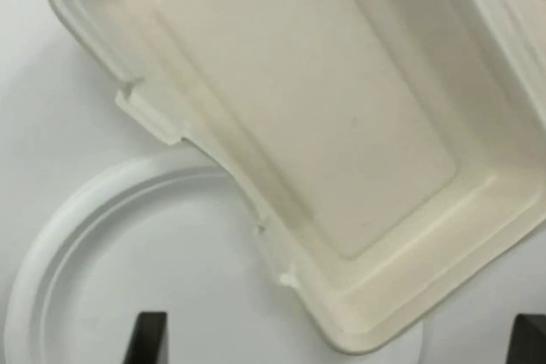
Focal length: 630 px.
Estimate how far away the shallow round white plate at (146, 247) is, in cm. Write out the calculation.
True size ≈ 22.3 cm
Edge pixels: (24, 260), (418, 355)
Size in the image = sqrt((418 - 24)^2 + (355 - 260)^2) = 405 px
Distance from the camera = focal length * true size / size in the image = 630 * 22.3 / 405 = 34.7 cm
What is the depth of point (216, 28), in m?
0.300
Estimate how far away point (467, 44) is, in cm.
31.1
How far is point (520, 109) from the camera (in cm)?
32.2
